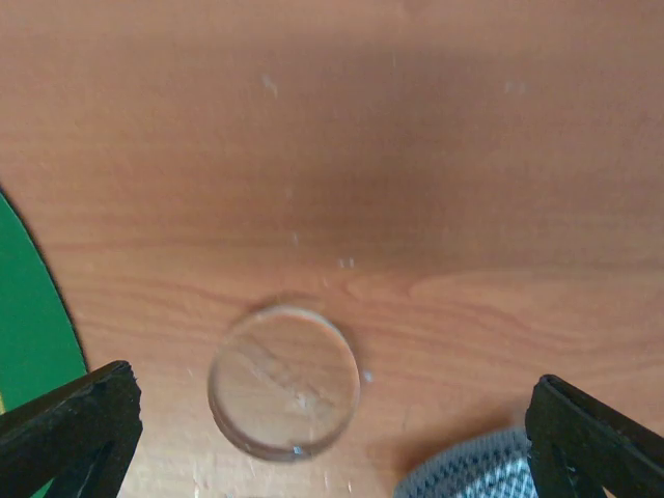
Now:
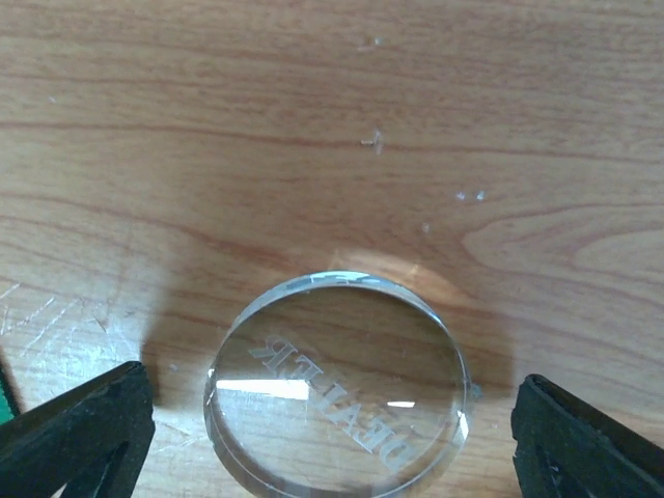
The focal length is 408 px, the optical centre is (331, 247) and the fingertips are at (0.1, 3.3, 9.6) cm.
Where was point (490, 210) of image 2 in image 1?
[358, 269]
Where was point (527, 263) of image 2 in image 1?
[383, 297]
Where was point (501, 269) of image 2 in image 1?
[369, 302]
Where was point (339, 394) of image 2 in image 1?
[284, 379]
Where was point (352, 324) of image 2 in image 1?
[290, 337]
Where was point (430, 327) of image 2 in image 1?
[334, 338]
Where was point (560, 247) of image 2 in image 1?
[400, 288]
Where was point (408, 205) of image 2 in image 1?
[314, 271]
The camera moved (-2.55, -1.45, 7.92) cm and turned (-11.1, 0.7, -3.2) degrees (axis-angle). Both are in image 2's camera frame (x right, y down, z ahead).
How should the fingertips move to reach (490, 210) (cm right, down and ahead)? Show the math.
Same point in image 1: (358, 269)
Lens distortion: small
With the camera's turn undone = (358, 269) rotated by (11.1, -0.7, 3.2) degrees = (354, 191)
Parallax in x = 354 - 490 = -136 px
Pixels from centre = 354 - 331 = 23 px
Depth = (focal length * move right - pixels from centre * move ahead) / parallax = (408 * (-2.55) - 23 * 7.92) / (-136) = (-1040.4 - 182.16) / (-136) = -1222.56 / (-136) = 9.0 cm
Right of the camera = (x - centre x) * depth / focal length = (490 - 331) * 9.0 / 408 = 3.5 cm
Down from the camera = (y - centre y) * depth / focal length = (210 - 247) * 9.0 / 408 = -0.8 cm
Offset = (right, down, depth) - fingertips = (3.5, -0.8, 9.0) - (0.1, 3.3, 9.6) = (3.4, -4.1, -0.6) cm
Would the fingertips close on that exact spot? no
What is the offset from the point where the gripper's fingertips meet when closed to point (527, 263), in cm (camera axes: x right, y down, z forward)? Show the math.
Same point in image 1: (383, 297)
Lens distortion: small
With the camera's turn undone = (383, 297) rotated by (11.1, -0.7, 3.2) degrees = (377, 220)
Parallax in x = 377 - 527 = -150 px
Pixels from centre = 377 - 331 = 46 px
Depth = (focal length * move right - pixels from centre * move ahead) / parallax = (408 * (-2.55) - 46 * 7.92) / (-150) = (-1040.4 - 364.32) / (-150) = -1404.72 / (-150) = 9.4 cm
Right of the camera = (x - centre x) * depth / focal length = (527 - 331) * 9.4 / 408 = 4.5 cm
Down from the camera = (y - centre y) * depth / focal length = (263 - 247) * 9.4 / 408 = 0.4 cm
Offset = (right, down, depth) - fingertips = (4.5, 0.4, 9.4) - (0.1, 3.3, 9.6) = (4.4, -2.9, -0.2) cm
Would the fingertips close on that exact spot? no
